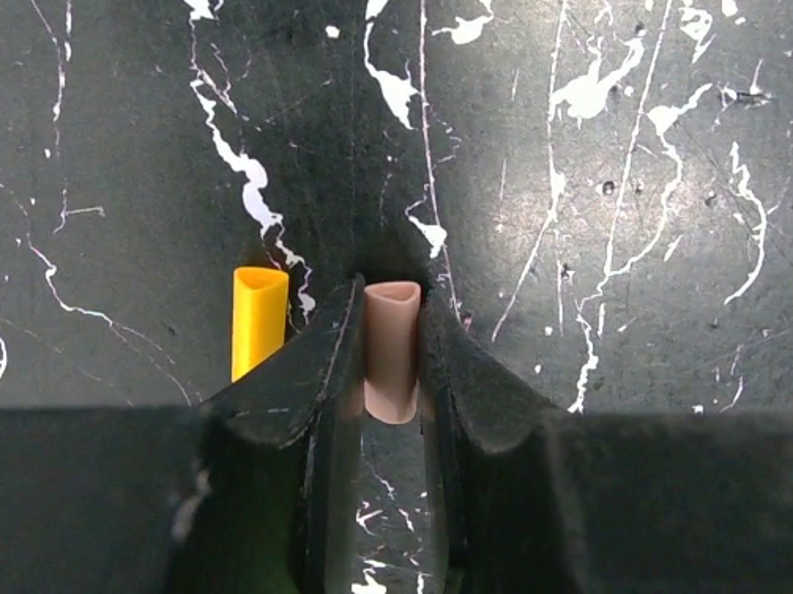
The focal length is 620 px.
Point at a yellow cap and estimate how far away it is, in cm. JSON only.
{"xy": [259, 287], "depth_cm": 14.2}
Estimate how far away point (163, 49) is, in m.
0.132
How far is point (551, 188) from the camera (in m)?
0.142
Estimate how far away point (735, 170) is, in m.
0.140
